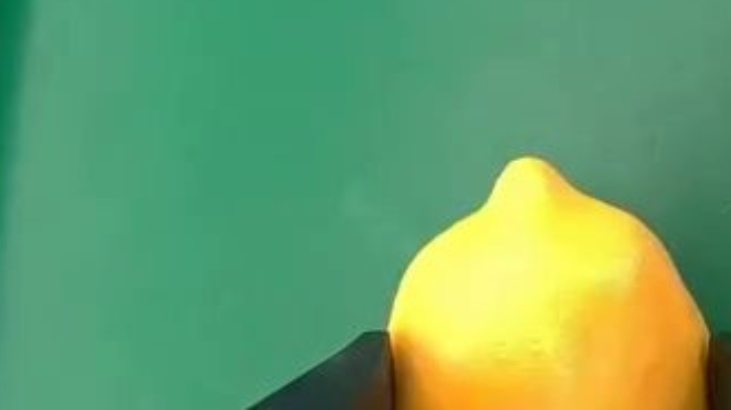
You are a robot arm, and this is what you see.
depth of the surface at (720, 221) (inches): 5
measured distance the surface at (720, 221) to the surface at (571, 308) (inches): 2
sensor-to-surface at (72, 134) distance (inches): 7
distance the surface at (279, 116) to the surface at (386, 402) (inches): 3
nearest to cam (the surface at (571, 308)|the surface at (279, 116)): surface at (571, 308)
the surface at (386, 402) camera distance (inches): 4
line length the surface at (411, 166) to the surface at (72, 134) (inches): 3
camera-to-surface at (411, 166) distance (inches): 6
